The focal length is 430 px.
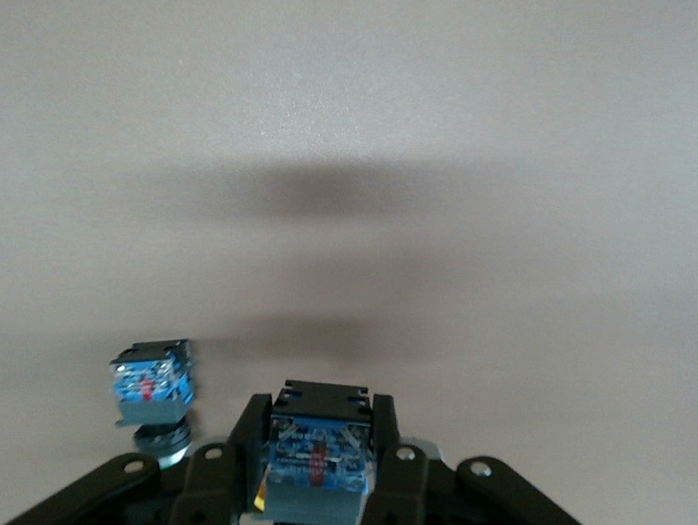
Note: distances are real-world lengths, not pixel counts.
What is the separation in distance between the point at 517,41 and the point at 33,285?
11.76 inches

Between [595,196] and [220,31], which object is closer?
[220,31]

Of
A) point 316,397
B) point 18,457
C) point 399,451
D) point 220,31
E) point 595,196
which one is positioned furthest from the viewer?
point 18,457

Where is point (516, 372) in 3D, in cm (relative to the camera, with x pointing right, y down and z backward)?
(10.6, 7.0, -26.9)

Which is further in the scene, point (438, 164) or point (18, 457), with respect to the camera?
point (18, 457)

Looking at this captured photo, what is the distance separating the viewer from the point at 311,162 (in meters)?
0.234

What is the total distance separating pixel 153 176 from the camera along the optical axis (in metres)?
0.232

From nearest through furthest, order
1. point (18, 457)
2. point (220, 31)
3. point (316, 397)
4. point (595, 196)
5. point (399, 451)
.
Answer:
point (399, 451) < point (316, 397) < point (220, 31) < point (595, 196) < point (18, 457)

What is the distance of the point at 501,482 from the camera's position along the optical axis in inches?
4.03

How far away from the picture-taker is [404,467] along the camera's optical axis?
11.0cm

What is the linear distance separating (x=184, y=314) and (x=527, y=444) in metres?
0.236

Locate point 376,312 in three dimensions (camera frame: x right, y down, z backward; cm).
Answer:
(1.7, 3.0, -25.5)

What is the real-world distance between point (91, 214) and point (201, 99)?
89 mm

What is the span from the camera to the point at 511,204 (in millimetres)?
243

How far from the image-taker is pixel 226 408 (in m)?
0.267

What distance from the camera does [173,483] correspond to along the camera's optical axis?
0.112m

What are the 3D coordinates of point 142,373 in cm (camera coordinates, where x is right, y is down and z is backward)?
(-11.1, 6.0, -22.9)

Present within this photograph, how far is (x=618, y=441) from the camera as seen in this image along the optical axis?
0.935ft

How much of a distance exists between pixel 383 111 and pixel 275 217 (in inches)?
3.23

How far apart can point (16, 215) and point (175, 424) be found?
0.145 metres

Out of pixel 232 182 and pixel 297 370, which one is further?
pixel 297 370

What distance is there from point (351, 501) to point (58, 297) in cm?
20.8

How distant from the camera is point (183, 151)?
0.230m
